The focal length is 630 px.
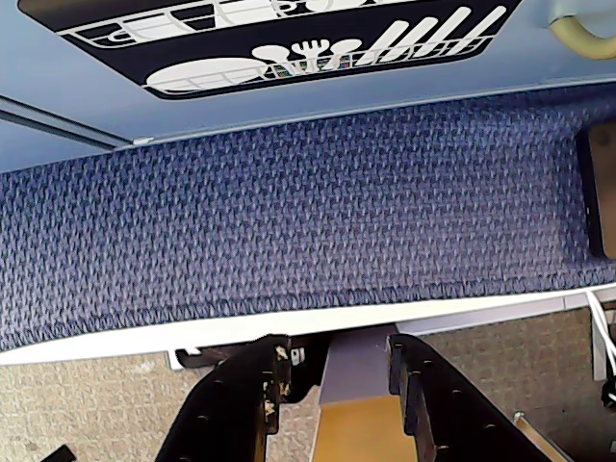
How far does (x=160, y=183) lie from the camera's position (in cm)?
38.4

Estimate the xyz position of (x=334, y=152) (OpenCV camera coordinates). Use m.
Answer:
(0.002, -0.045, 0.380)

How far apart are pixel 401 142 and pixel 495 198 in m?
0.067

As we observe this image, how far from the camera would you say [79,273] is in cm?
39.1

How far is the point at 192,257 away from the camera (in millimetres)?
389

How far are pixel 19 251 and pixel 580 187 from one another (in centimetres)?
35.6

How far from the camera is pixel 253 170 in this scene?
382mm

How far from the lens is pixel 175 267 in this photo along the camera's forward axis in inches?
15.33

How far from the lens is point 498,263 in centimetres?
38.9

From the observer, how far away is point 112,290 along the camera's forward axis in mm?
392

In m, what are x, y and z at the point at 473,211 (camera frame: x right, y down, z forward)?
(0.087, -0.010, 0.385)

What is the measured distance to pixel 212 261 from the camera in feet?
1.275

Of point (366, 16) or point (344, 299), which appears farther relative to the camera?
point (344, 299)

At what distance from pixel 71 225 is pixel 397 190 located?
0.204m

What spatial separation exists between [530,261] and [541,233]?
0.019 meters

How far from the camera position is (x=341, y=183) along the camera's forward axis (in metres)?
0.383

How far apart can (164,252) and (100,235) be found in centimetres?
4.2

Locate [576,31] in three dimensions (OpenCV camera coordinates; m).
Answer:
(0.103, -0.083, 0.257)

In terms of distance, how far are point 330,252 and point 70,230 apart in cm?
16.4

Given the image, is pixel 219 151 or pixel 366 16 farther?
pixel 219 151

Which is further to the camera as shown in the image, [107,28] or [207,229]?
[207,229]
